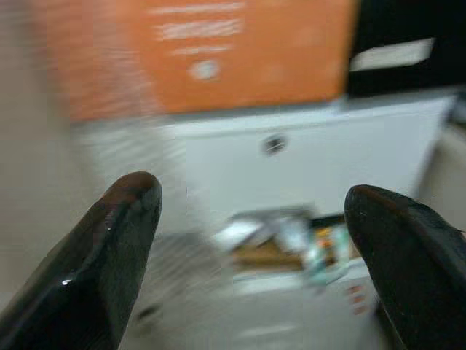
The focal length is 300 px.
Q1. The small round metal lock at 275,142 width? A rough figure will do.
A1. About 25 mm.

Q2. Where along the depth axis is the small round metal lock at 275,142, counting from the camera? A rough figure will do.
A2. About 338 mm.

